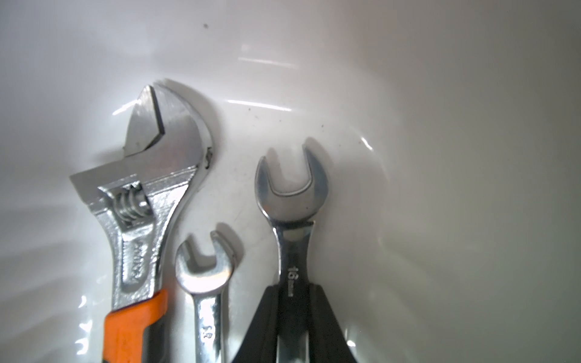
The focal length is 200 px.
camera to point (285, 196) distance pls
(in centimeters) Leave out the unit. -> 8.1
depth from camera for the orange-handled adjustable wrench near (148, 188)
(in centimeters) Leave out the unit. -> 8.3
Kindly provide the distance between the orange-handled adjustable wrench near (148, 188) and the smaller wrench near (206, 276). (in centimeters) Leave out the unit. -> 4.1
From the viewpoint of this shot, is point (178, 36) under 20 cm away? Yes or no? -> yes
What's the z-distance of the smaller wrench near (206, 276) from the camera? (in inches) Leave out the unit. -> 3.2
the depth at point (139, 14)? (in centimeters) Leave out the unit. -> 7.7
